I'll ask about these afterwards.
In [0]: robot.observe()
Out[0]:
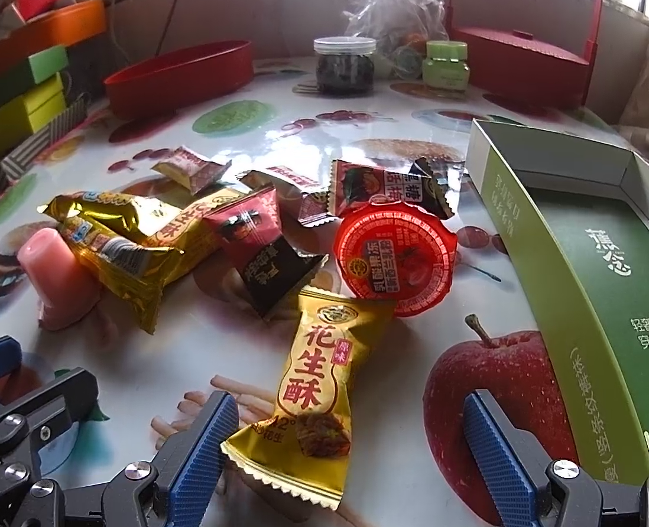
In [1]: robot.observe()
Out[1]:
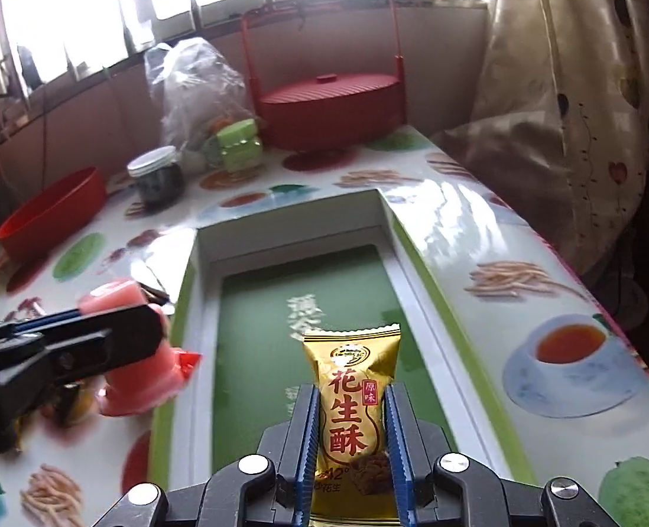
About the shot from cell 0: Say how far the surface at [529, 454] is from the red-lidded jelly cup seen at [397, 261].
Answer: Roughly 8.3cm.
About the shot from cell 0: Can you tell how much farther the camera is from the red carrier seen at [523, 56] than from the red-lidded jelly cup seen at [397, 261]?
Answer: About 21.7cm further away.
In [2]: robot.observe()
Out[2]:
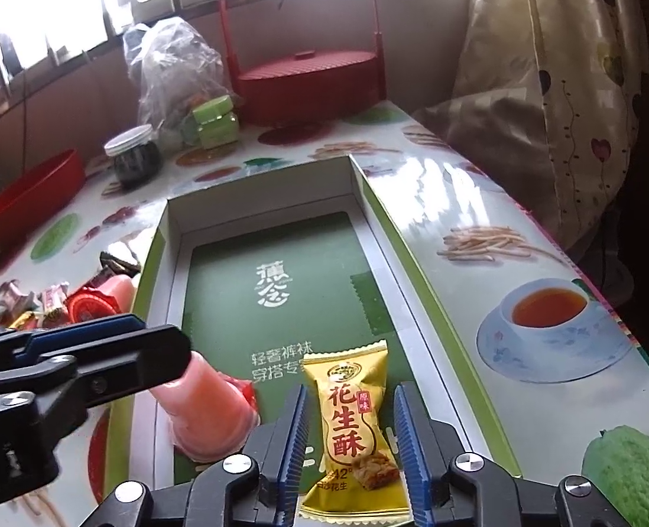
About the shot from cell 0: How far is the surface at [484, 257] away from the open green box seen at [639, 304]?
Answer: Close to 9.2cm.
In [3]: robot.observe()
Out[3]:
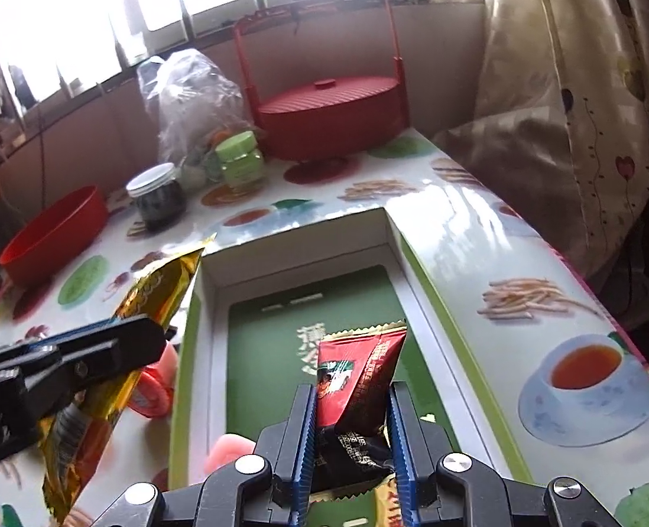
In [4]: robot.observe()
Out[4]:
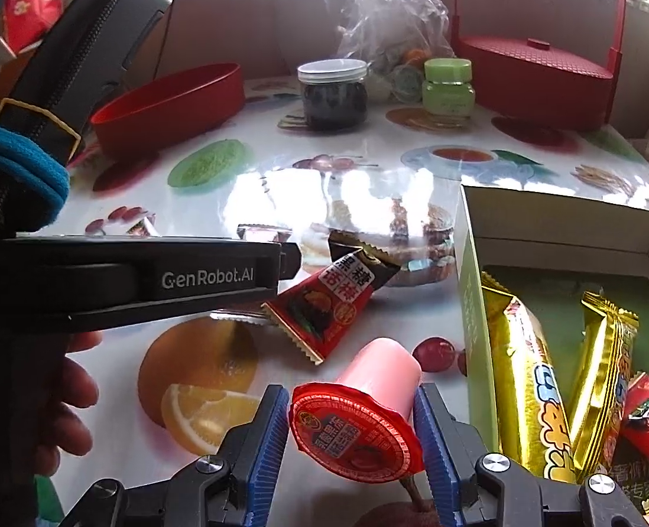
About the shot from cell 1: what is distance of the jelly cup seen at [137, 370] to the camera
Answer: 10.9cm, roughly.
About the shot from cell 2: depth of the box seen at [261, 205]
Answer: Estimated at 28.1cm.
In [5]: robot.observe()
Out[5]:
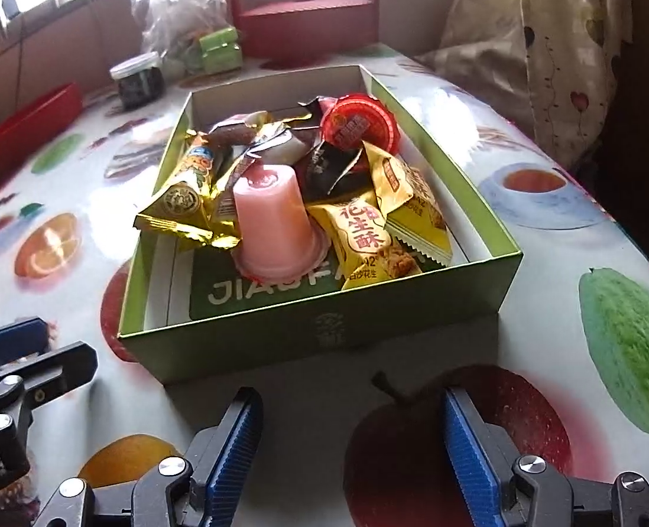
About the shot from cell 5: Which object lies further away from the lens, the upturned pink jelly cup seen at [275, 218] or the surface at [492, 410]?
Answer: It would be the upturned pink jelly cup seen at [275, 218].
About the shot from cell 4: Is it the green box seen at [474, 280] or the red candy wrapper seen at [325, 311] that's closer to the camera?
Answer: The green box, it seems.
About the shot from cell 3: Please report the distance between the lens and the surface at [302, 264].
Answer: I'd say 28.4cm.
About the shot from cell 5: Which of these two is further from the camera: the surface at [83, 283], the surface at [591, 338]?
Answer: That would be the surface at [83, 283].
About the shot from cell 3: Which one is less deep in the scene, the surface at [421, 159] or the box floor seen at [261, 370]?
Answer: The box floor seen at [261, 370] is nearer the lens.
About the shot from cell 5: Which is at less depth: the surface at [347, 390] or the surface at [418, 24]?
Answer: Pretty sure it's the surface at [347, 390].
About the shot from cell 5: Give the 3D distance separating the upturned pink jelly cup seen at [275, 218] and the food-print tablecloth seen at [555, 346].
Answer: Somewhere around 13.0cm.
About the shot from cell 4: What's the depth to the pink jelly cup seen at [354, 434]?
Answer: About 9.7cm from the camera.
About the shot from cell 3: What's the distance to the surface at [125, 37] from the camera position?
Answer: I'd say 52.9cm.
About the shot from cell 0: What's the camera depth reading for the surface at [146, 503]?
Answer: 6.1cm.
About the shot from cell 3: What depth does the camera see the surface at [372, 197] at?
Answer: Looks like 35.8cm.
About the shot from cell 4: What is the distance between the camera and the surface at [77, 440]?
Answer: 9.1cm, roughly.
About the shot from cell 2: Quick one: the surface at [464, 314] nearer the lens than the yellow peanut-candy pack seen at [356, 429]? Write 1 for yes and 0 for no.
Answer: 0
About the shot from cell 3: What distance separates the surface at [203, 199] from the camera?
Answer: Looks like 46.1cm.
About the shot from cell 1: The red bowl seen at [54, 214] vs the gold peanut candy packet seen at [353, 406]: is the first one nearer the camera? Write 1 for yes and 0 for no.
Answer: 0
